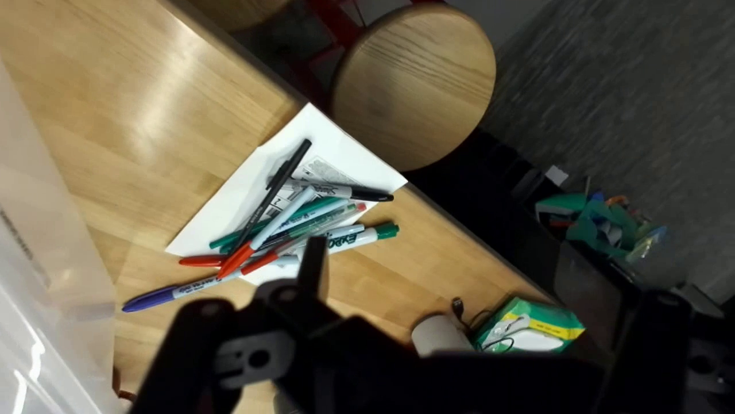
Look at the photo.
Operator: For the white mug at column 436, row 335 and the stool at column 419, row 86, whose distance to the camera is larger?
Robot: stool
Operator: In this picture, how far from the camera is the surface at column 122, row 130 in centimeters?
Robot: 33.1
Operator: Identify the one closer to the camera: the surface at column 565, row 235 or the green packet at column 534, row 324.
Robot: green packet at column 534, row 324
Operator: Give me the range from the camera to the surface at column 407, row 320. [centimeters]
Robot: 65.2
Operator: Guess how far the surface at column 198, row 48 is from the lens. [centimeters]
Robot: 31.3
